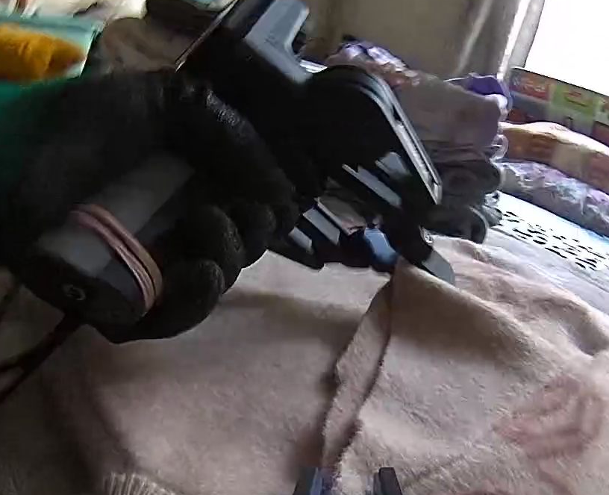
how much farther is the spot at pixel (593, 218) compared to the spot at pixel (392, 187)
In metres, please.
About 0.941 m

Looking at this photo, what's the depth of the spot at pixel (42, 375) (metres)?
About 0.212 m

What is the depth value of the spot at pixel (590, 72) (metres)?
About 1.721 m

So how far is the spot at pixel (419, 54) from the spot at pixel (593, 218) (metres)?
About 1.142 m

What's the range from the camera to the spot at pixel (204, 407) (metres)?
About 0.207 m

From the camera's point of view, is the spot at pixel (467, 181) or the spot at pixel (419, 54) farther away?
The spot at pixel (419, 54)

